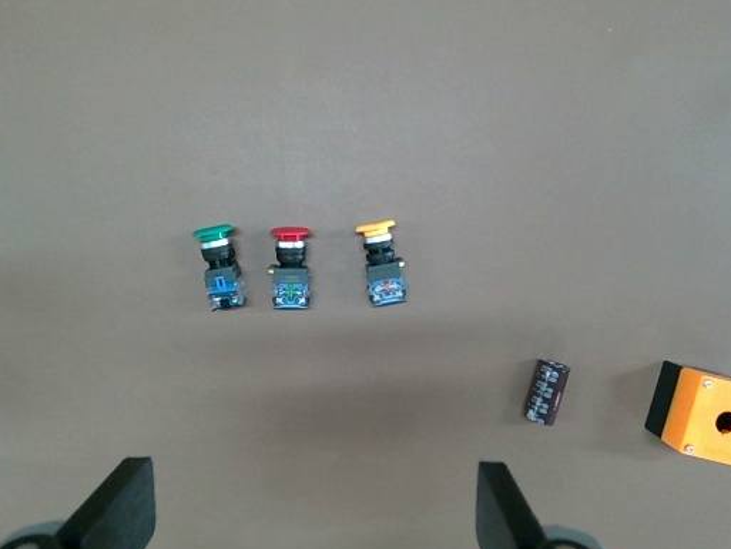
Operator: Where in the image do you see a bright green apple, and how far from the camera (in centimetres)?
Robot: Bright green apple not found
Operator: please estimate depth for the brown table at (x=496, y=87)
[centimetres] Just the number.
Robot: 54.7
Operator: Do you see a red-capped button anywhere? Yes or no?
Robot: Yes
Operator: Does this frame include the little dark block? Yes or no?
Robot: Yes
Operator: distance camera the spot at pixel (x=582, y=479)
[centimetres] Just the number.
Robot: 59.0
